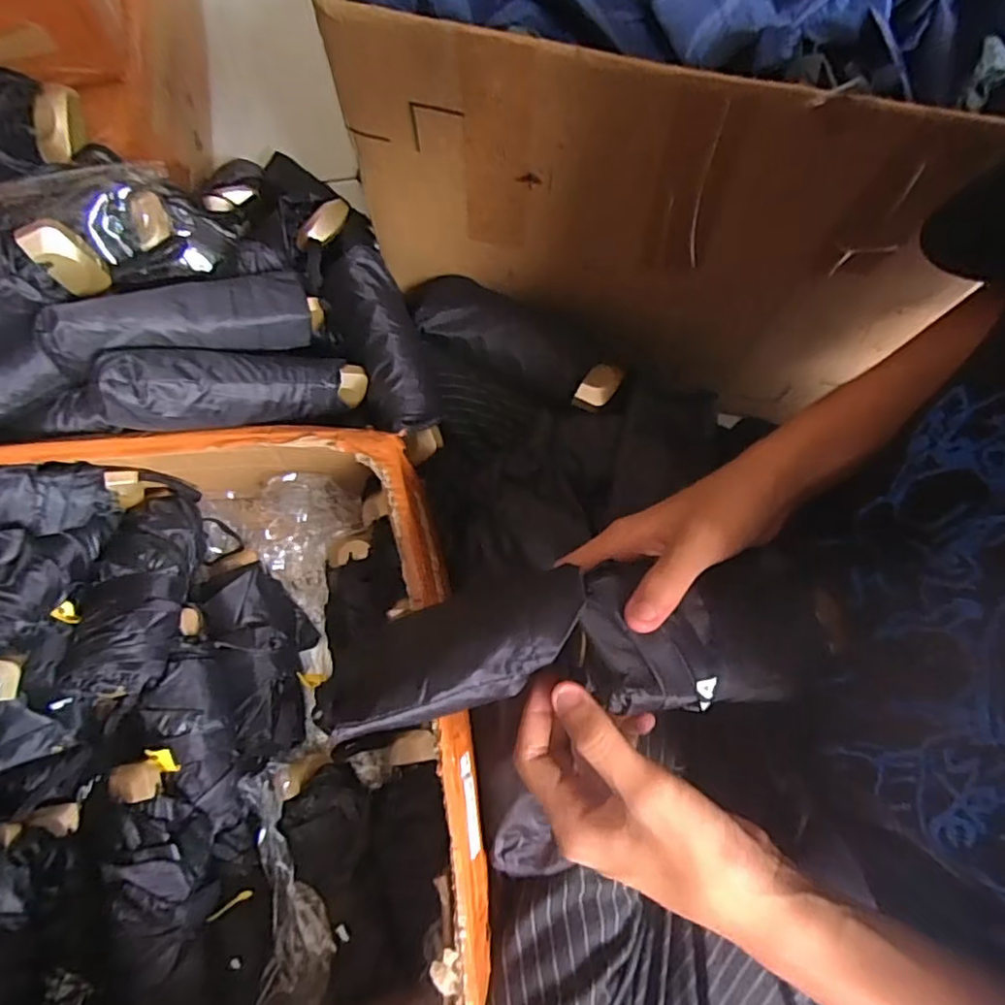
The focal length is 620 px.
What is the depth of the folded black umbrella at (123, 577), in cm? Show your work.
Endpoints: (171, 481), (100, 699)
Actual size ≈ 17.7 cm
Size in the image = √((171 - 100)² + (699 - 481)²) = 229 px
Distance from the camera = focal length · actual size / size in the image = 620 · 17.7 / 229 = 47.9 cm
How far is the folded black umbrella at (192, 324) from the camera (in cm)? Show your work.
Endpoints: (38, 333), (311, 307)
Actual size ≈ 18.4 cm
Size in the image = √((311 - 38)² + (333 - 307)²) = 274 px
Distance from the camera = focal length · actual size / size in the image = 620 · 18.4 / 274 = 41.6 cm
